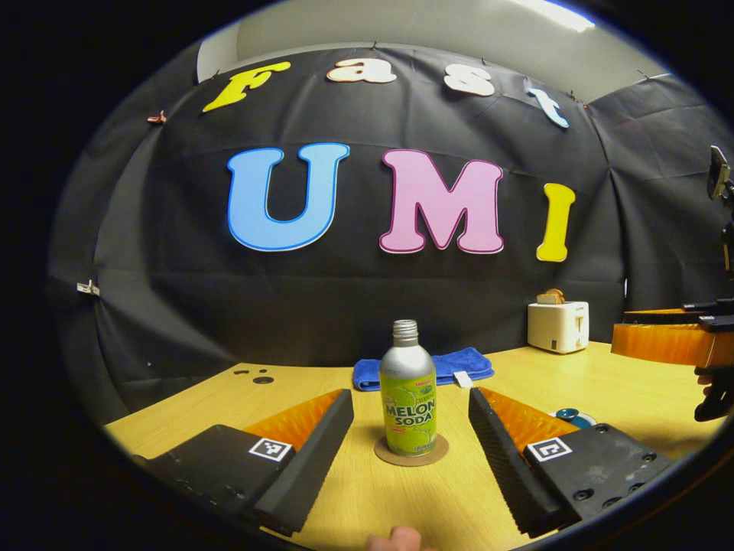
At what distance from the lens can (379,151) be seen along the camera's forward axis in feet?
1.882

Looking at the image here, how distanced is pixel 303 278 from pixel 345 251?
0.125 metres

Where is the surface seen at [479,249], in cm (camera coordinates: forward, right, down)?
(60.8, 29.5, -8.0)

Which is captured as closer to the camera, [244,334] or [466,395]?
[466,395]

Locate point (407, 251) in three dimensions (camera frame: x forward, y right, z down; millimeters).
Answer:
(592, 98, -66)

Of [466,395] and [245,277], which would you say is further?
[245,277]

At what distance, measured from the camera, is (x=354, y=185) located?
576 mm

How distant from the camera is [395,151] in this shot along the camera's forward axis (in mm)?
579

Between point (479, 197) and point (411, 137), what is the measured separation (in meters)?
0.270

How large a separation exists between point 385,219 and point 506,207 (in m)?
0.387

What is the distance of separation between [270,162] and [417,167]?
0.390 m

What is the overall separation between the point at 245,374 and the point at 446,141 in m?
0.887

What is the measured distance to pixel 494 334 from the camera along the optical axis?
656mm

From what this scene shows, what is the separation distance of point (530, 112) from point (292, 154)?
3.082ft

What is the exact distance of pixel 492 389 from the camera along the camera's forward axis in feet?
1.325

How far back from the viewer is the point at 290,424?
0.308 ft

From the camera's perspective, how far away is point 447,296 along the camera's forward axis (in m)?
0.620

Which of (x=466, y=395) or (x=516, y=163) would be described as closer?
(x=466, y=395)

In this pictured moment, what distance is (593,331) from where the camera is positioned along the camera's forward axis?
0.699 metres

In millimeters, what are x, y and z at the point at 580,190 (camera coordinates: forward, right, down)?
(670, 845, -415)

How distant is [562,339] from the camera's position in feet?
1.810
